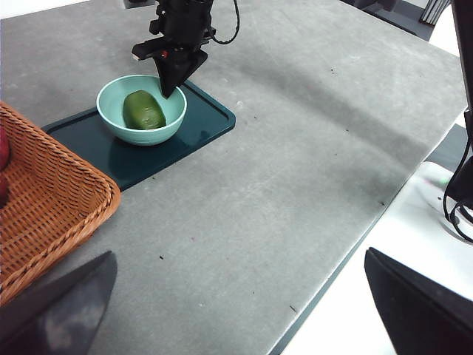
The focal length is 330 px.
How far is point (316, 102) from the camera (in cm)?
63.7
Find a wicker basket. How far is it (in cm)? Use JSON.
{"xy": [43, 192], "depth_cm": 42.4}
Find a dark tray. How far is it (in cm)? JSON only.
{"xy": [199, 126], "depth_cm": 54.6}
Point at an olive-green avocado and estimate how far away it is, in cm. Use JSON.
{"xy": [143, 109], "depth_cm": 48.6}
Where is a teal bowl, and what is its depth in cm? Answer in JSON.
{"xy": [158, 133], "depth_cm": 46.5}
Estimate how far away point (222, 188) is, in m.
0.47
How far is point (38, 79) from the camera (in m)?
0.58
